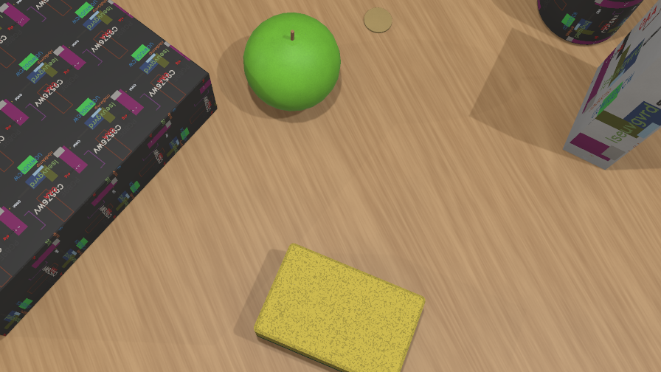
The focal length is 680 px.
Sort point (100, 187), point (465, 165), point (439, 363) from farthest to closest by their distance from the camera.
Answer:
point (465, 165)
point (439, 363)
point (100, 187)

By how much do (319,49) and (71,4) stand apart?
181mm

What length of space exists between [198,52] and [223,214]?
13.8cm

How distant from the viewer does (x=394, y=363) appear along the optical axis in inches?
17.64

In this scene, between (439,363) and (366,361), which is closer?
(366,361)

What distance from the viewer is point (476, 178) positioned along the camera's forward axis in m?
0.527

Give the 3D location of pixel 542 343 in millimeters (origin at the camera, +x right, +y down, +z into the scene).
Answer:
(153, 114, 489)

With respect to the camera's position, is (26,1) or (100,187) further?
(26,1)

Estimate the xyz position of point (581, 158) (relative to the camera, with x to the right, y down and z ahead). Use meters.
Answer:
(0.199, -0.022, 0.536)

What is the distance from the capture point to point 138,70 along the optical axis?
472 mm

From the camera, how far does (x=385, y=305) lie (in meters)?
0.460

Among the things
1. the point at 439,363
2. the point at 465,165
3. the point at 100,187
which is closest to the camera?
the point at 100,187

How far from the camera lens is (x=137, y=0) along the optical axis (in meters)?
0.559

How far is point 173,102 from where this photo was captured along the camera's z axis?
46.6cm

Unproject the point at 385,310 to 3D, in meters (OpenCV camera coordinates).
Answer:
(0.037, 0.084, 0.459)

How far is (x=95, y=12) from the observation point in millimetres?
484

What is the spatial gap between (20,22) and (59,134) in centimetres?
9.3

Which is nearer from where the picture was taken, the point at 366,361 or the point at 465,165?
the point at 366,361

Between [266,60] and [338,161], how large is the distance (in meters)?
0.098

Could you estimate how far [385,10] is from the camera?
56.7 cm

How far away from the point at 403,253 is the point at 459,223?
0.164 ft

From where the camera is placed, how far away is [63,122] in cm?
45.7

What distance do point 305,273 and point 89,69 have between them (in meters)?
0.206
